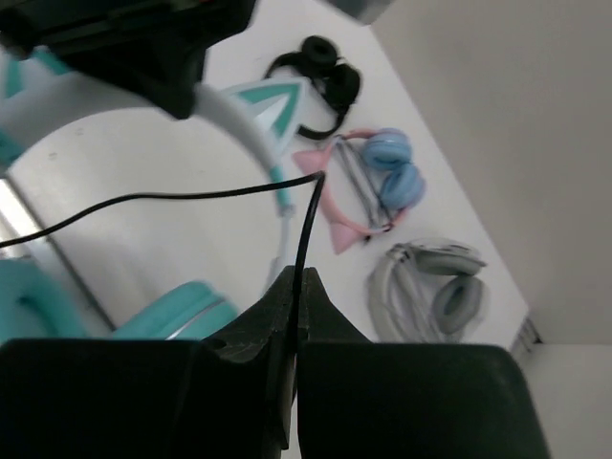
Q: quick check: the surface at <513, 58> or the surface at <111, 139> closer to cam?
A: surface at <111, 139>
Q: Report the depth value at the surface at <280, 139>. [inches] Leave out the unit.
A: 8.4
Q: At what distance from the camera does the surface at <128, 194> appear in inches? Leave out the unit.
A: 17.3
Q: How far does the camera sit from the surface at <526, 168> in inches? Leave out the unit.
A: 27.9
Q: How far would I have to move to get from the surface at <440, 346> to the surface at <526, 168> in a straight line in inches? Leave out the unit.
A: 31.2
